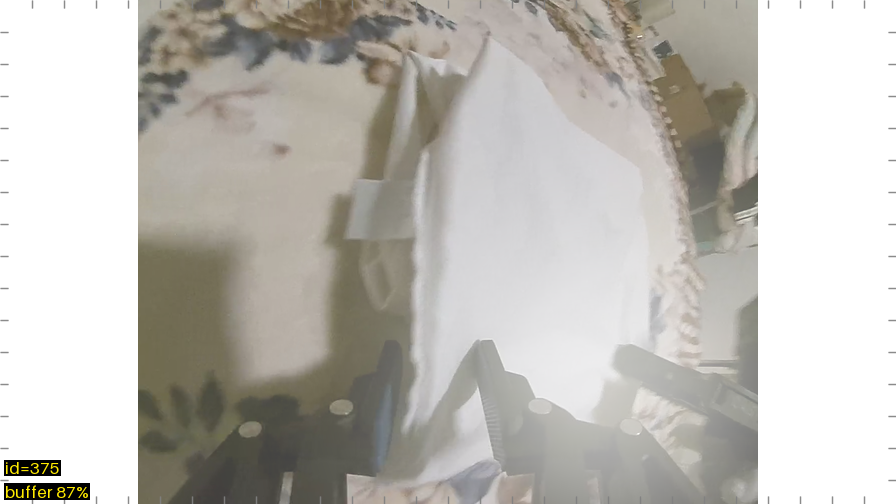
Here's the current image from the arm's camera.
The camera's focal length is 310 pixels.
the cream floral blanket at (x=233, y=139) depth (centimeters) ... 10.2
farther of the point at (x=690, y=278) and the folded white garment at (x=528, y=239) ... point at (x=690, y=278)
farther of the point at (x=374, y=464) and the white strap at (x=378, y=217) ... white strap at (x=378, y=217)
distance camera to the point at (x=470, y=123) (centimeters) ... 10.8
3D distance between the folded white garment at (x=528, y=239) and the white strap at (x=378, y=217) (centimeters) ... 6.4
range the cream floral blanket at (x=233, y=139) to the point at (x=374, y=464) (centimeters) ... 13.3
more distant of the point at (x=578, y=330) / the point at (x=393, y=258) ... point at (x=578, y=330)
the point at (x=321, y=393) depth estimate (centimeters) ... 10.8
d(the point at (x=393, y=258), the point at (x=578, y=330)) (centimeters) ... 11.4
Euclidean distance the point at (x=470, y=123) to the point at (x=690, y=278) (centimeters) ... 44.3
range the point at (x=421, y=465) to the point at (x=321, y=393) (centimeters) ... 5.1
